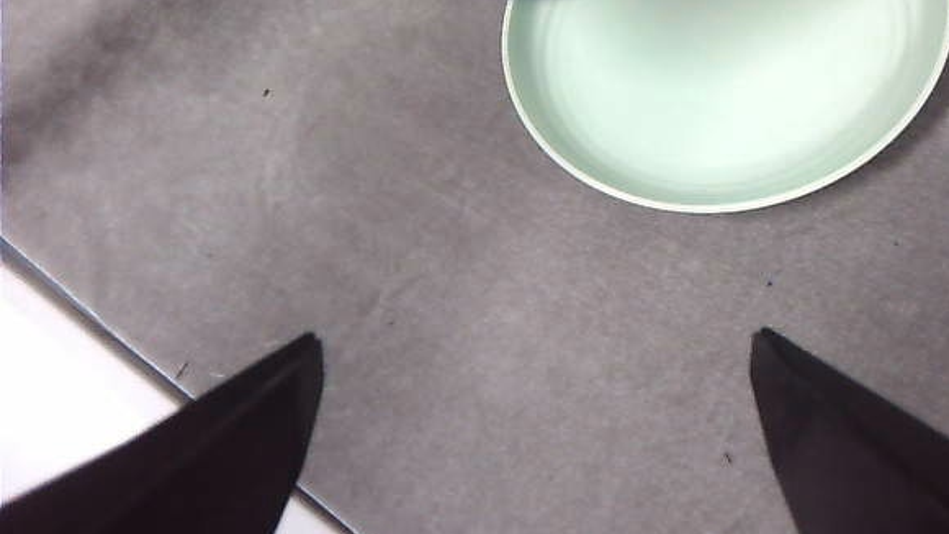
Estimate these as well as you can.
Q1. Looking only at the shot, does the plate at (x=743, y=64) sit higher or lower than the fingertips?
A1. Higher.

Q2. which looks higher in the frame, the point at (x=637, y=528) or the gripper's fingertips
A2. The gripper's fingertips.

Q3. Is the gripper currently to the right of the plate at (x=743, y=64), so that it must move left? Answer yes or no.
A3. No.

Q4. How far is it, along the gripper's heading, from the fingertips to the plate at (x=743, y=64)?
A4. 0.236m.

